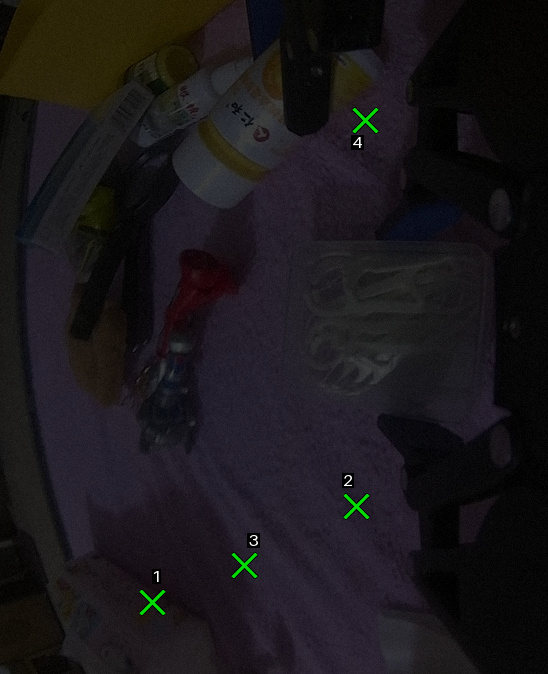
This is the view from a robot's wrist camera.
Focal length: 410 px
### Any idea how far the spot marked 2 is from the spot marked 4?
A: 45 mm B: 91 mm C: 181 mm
C

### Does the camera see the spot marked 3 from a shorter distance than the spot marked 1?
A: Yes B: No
A

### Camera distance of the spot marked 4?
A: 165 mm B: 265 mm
A

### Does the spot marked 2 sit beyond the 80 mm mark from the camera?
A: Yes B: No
A

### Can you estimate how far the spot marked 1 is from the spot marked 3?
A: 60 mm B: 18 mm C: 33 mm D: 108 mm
D

